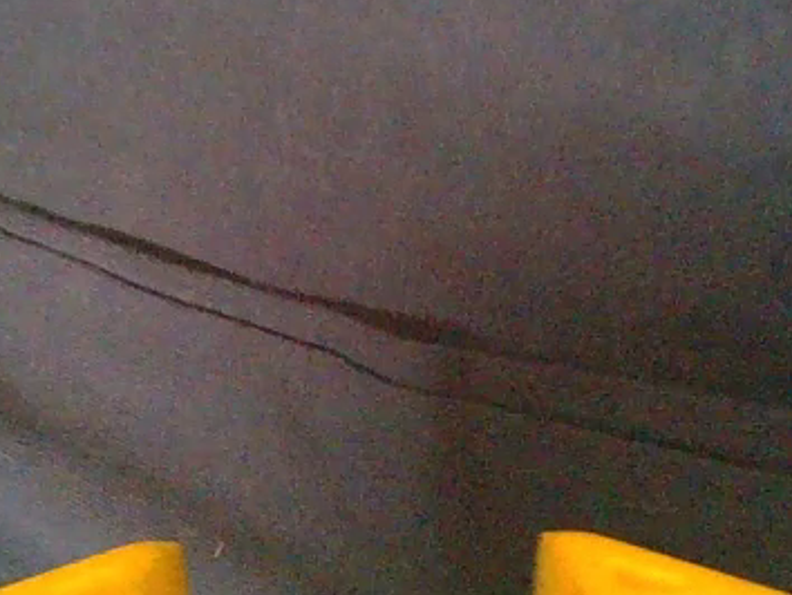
1. What is the separation between the fingertips and the cloth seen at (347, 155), in cm? Just the number.
7.1
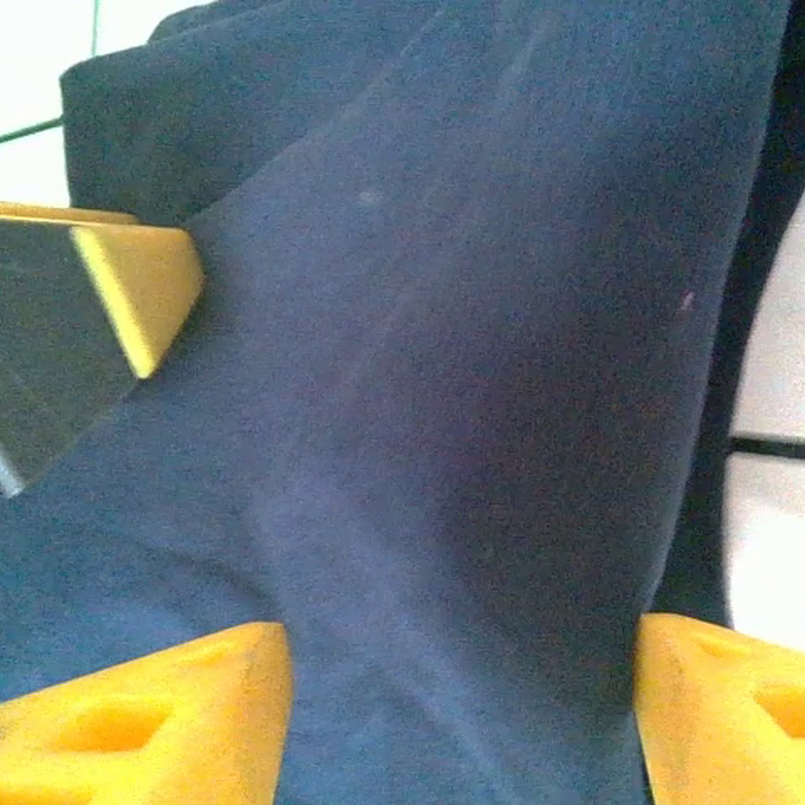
2. What is the separation between the fingertips and the navy cloth seen at (408, 440), in cm? Just the number.
5.4
